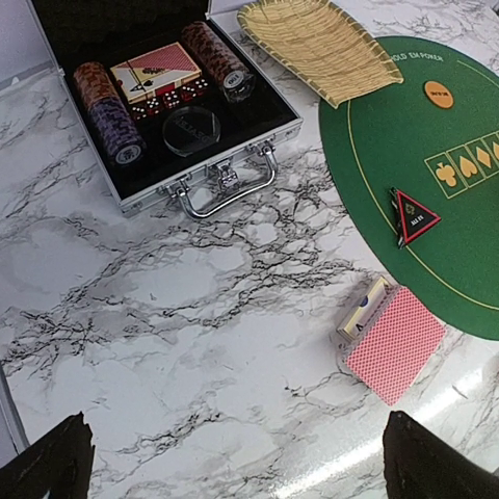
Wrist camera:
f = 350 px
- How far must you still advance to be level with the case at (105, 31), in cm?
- Approx. 34.7 cm.
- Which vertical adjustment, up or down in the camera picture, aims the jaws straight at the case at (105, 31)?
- Up.
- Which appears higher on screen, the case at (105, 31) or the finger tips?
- The case at (105, 31).
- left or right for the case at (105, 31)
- Left.
